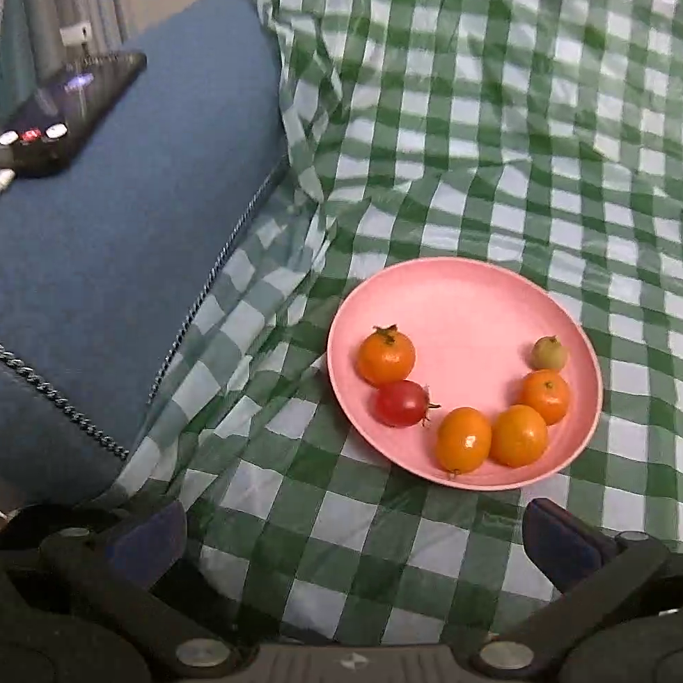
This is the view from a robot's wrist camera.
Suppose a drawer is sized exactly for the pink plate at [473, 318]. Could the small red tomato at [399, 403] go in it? yes
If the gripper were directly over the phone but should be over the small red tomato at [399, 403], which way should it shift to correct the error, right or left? right
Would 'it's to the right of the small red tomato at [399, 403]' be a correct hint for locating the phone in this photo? no
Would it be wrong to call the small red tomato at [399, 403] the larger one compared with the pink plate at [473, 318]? yes
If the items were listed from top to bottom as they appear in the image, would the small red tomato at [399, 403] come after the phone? yes
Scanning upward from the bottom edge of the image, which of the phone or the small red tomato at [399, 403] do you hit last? the phone
